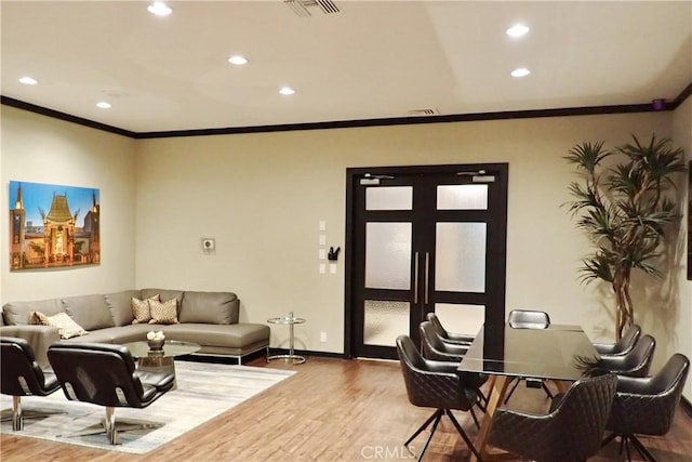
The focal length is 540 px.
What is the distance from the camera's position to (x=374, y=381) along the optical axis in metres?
5.72

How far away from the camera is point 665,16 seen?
335 cm

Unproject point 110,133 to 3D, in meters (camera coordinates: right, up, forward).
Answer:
(-3.10, 1.28, 7.17)

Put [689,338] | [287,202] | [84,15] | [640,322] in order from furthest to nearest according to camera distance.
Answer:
1. [287,202]
2. [640,322]
3. [689,338]
4. [84,15]

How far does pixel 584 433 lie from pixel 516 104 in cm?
380

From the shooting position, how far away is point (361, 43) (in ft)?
12.7

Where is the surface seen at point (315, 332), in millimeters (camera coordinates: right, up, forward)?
(-386, -1274, 6828)

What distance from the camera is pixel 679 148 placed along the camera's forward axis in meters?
5.22

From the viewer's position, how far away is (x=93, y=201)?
22.5 ft

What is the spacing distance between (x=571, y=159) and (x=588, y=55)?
1.87 m

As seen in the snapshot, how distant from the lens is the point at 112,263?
7207 millimetres

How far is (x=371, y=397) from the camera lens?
16.8ft

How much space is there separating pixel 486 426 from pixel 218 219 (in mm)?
4752

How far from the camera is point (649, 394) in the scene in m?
3.40

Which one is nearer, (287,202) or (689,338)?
(689,338)

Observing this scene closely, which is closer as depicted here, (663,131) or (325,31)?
(325,31)

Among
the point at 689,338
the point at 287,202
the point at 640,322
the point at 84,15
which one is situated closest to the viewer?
the point at 84,15

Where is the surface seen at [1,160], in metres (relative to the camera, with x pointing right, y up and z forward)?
(-3.55, 0.72, 5.62)

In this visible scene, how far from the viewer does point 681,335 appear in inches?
200

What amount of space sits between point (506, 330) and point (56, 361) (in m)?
3.47

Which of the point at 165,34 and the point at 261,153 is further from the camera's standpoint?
the point at 261,153

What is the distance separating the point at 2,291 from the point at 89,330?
1019 millimetres

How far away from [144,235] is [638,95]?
629cm
